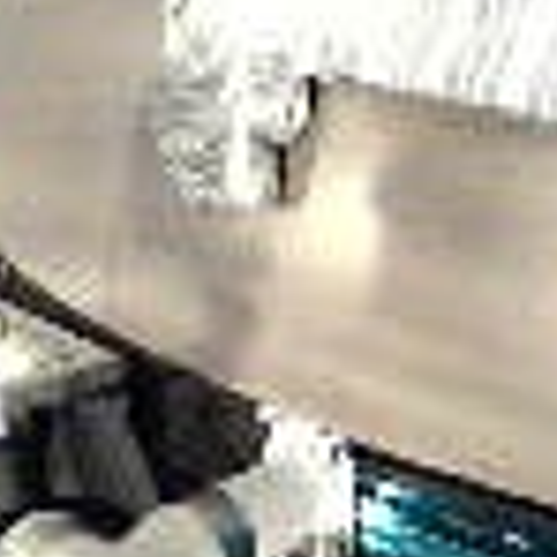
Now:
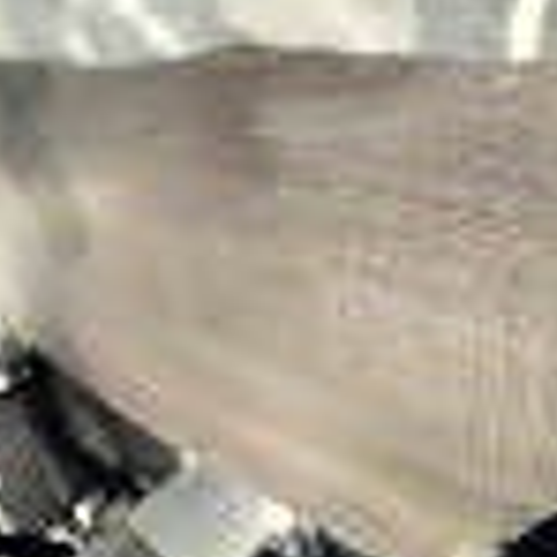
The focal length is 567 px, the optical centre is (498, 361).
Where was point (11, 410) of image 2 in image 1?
[4, 457]
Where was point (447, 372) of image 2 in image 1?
[532, 324]
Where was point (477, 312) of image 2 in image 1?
[553, 291]
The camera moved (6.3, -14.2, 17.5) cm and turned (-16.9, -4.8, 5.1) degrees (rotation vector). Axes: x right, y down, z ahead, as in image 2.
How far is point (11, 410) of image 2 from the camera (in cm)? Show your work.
Match in image 1: (4, 457)
Lens distortion: too large to triangulate
Estimated depth ≈ 124.4 cm
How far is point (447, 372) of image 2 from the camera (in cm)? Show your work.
Match in image 1: (532, 324)
Lens distortion: small
Corrected for the turn = (532, 324) rotated by (16.9, 4.8, -5.1) degrees = (573, 141)
Shift in y = 141 - 372 = -231 px
Pixels from centre = 141 - 361 = -220 px
Depth = (focal length × move down - pixels from centre × move ahead) / shift = (567 × (-14.2) - (-220) × 17.5) / (-231) = (-8051.4 - (-3850)) / (-231) = -4201.4 / (-231) = 18.2 cm
